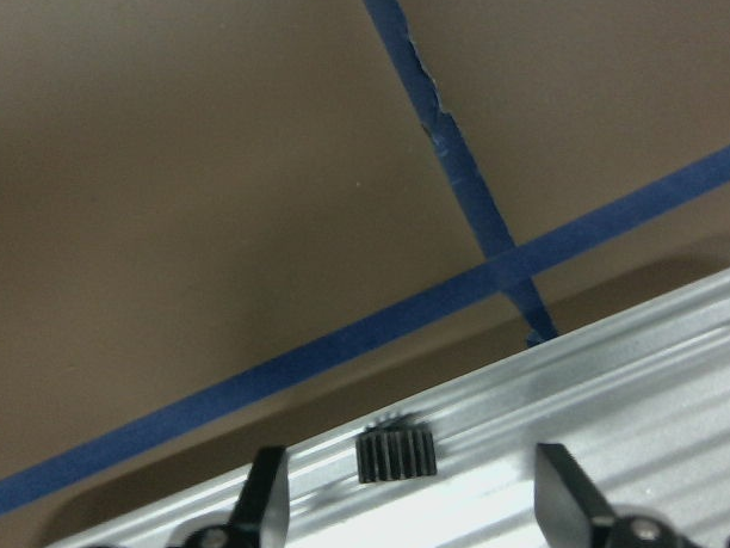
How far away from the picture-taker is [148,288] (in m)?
0.176

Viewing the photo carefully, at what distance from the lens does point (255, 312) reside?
0.568 feet

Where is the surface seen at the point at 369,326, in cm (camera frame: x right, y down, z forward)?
(0.1, 1.6, 17.0)

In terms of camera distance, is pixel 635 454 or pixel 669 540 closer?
pixel 669 540

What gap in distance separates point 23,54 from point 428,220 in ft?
0.486

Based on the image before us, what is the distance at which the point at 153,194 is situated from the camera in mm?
179

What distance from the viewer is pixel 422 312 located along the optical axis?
0.169 m

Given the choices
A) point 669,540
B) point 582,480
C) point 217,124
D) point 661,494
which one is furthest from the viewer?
point 217,124

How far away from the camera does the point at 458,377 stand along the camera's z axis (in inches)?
6.03

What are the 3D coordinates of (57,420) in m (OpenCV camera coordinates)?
(-0.096, 0.046, 0.174)

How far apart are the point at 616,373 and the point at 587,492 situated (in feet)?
0.162

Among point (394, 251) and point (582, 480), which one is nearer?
point (582, 480)

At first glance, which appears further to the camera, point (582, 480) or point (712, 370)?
point (712, 370)

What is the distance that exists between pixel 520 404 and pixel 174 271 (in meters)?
0.114

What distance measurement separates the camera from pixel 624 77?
17.2 cm

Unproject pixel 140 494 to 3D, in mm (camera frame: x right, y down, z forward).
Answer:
(-69, 67, 170)

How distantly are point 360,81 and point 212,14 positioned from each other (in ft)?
0.181

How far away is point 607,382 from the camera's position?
162 millimetres

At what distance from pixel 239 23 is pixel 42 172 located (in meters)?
0.081

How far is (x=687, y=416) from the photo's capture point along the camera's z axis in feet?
0.524

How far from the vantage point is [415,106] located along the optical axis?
176 millimetres

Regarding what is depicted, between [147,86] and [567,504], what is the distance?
174 millimetres

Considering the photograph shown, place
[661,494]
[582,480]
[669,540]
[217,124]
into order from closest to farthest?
[669,540] → [582,480] → [661,494] → [217,124]
